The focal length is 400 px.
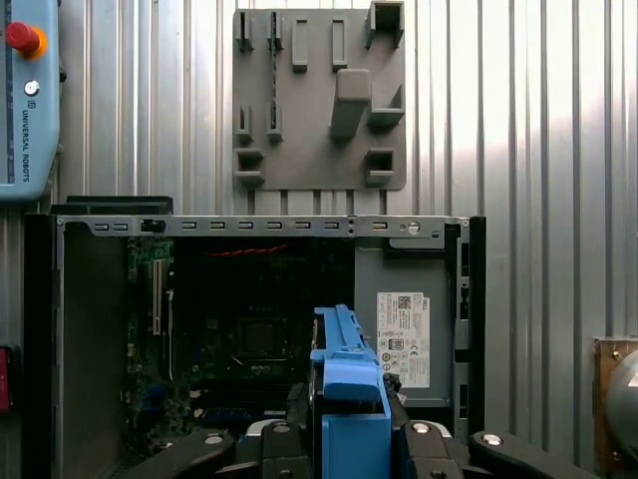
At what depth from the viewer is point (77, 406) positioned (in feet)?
1.119

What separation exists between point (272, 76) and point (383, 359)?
1.128 feet

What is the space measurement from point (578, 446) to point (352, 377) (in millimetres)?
509

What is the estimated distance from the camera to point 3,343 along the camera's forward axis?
0.469 metres

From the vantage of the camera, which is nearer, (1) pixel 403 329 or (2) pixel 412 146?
(1) pixel 403 329

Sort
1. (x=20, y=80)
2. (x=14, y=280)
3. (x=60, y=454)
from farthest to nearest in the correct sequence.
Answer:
(x=14, y=280) → (x=20, y=80) → (x=60, y=454)

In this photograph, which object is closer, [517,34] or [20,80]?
[20,80]

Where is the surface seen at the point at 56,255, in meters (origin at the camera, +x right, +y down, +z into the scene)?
(-0.206, 0.009, 0.306)

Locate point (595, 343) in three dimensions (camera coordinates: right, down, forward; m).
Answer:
(0.334, 0.121, 0.471)

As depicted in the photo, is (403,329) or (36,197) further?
(36,197)

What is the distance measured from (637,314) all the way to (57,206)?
0.634 m

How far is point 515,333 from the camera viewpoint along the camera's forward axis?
1.557 feet

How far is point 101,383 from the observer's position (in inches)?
15.76

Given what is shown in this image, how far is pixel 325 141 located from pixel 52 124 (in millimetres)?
306

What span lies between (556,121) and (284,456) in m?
0.525

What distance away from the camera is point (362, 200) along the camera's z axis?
1.556ft

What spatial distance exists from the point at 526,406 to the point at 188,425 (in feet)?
1.326

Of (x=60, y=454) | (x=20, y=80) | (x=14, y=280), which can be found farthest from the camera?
(x=14, y=280)

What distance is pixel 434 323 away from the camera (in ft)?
1.044

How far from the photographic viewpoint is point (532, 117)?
47.7cm

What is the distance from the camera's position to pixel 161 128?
475 millimetres

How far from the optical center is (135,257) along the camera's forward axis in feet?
1.496

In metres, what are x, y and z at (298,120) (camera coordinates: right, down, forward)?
(-0.025, -0.147, 0.467)
